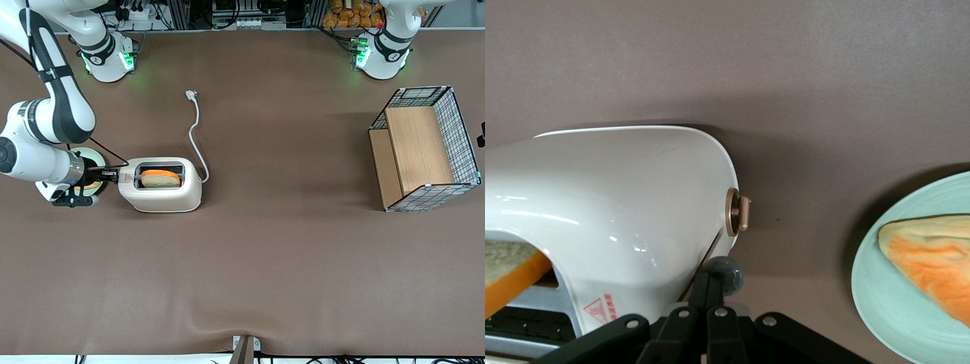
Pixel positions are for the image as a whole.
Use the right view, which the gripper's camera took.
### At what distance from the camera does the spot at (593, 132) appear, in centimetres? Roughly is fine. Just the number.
25

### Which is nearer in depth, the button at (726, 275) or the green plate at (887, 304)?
button

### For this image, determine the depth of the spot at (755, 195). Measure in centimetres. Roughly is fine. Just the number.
27

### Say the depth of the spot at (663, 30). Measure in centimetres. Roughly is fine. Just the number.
24

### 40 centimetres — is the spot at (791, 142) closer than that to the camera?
Yes

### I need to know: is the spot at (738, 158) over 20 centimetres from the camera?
Yes

